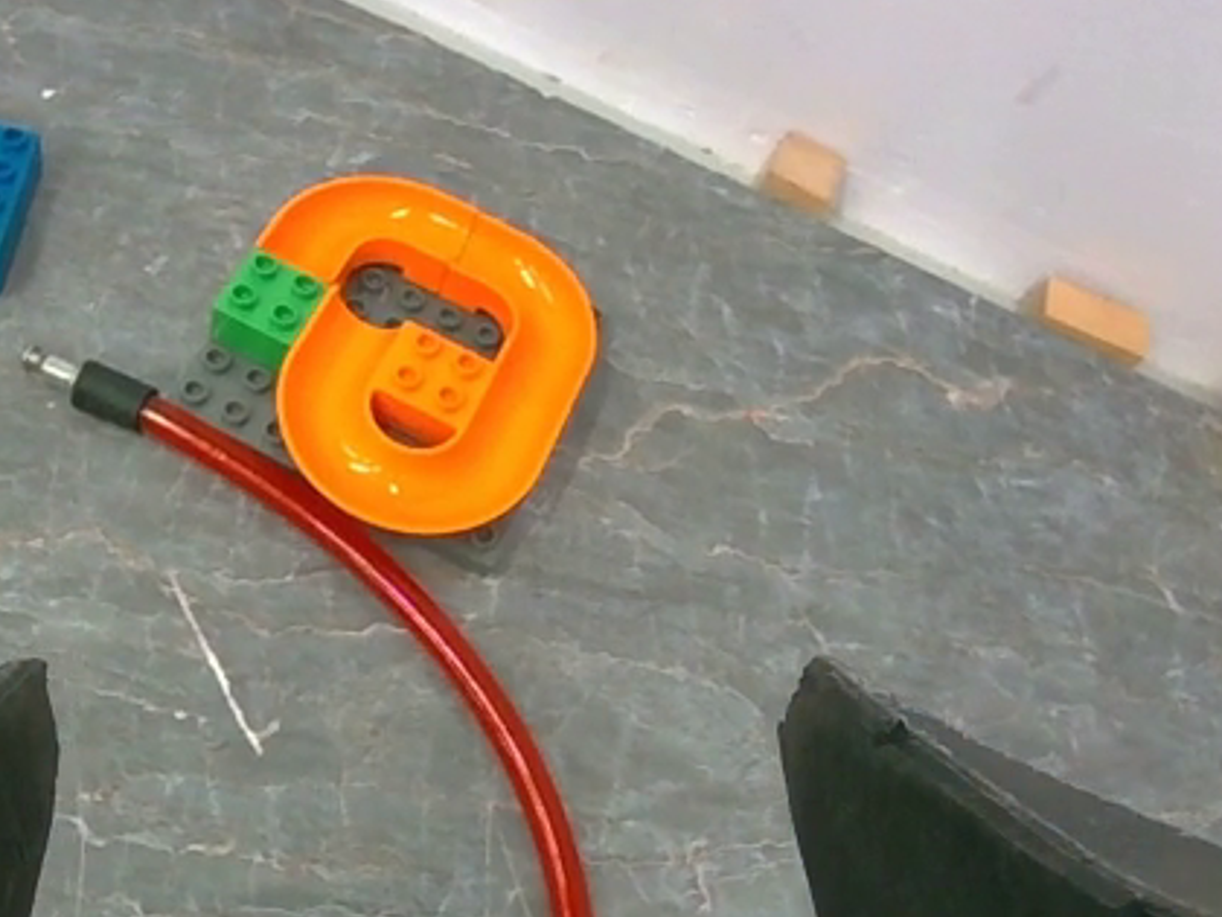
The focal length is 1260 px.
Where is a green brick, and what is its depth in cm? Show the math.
Pixel: (272, 292)
Edges: (235, 355), (289, 268)
Size in the image = √((289 − 235)² + (355 − 268)²) = 102 px
Real size ≈ 3.6 cm
Depth = focal length × real size / size in the image = 1260 × 3.6 / 102 = 44.5 cm
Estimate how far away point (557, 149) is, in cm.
54.8
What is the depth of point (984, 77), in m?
0.516
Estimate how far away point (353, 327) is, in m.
0.451
